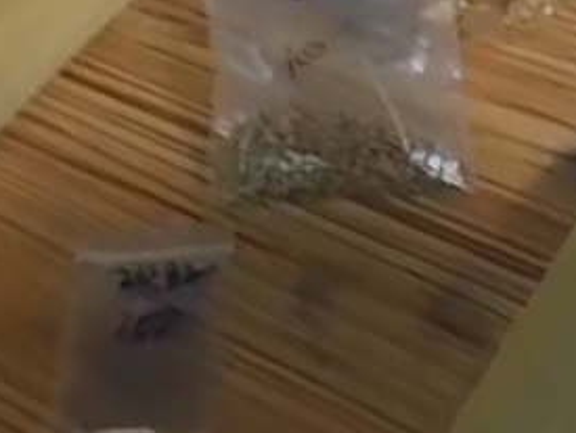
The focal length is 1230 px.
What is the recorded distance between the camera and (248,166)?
1.071 feet

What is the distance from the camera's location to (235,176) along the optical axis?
1.074ft

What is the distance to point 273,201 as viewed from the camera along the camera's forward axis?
324mm

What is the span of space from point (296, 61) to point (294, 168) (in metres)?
0.031

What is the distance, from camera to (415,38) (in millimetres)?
323

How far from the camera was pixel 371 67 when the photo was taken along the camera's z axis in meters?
0.324

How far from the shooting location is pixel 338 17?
327 mm

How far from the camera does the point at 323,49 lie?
327 millimetres

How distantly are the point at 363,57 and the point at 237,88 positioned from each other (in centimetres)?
3.6

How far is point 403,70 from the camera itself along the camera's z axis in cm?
32.1

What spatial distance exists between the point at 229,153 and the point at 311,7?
0.045 meters

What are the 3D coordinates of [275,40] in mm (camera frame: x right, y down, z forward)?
(-4, -49, 338)

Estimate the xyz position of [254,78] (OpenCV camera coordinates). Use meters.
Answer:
(-0.009, -0.038, 0.338)

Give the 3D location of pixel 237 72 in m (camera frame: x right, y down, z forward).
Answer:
(-0.014, -0.040, 0.336)

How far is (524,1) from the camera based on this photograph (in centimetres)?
32.6

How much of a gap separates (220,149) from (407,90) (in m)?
0.052
